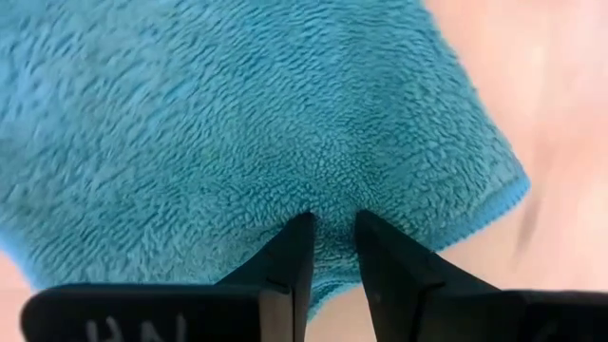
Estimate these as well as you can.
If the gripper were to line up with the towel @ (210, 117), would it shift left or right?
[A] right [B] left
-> B
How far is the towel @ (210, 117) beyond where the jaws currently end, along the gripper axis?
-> 0.7 cm
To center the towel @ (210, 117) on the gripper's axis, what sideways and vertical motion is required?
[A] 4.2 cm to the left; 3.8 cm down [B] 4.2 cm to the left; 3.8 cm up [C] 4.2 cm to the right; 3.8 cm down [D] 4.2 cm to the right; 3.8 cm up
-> B
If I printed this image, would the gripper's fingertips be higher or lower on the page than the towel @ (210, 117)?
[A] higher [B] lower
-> B
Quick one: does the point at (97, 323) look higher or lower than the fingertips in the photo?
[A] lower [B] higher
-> A
